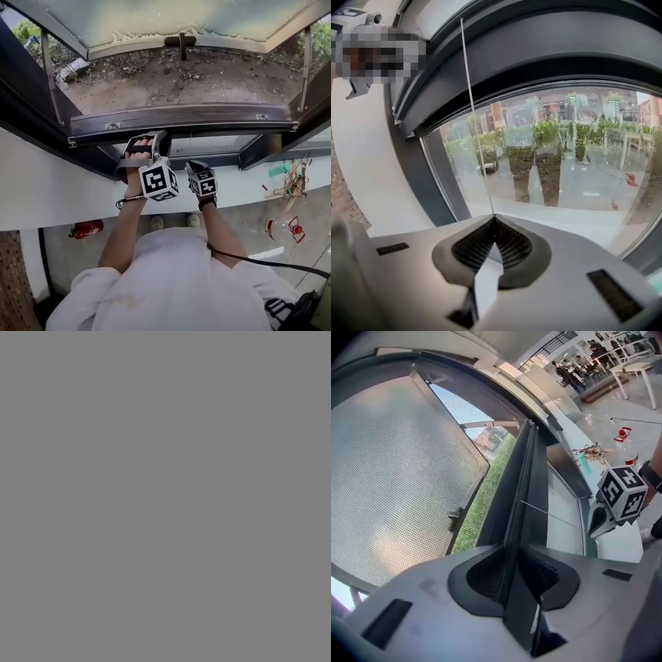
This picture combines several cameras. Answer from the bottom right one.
Okay, point (591, 527) versus point (560, 411): which one's closer to the camera? Use a full sentence.
Depth-wise, of point (591, 527) and point (560, 411), the nearer is point (591, 527).

Between point (440, 468) and point (451, 436), what's the distance, in cm? Use a full sentence.
The direct distance between point (440, 468) and point (451, 436) works out to 19.5 cm.

Is point (451, 436) at less than 30 cm from the camera? Write 1 for yes and 0 for no.
0

Depth-wise, how much farther is point (443, 440) than point (526, 417), in cm? Use a full sentence.
Relative to the camera, point (443, 440) is deeper than point (526, 417) by 9.0 cm.

How much farther than point (421, 470) is point (440, 468) from the camera, in cm? Use a full sentence.
Along the optical axis, point (440, 468) lies beyond point (421, 470) by 6.6 cm.

dist point (591, 527) to point (421, 470), in cm? Use a full sentence.
The actual distance between point (591, 527) and point (421, 470) is close to 61.8 cm.

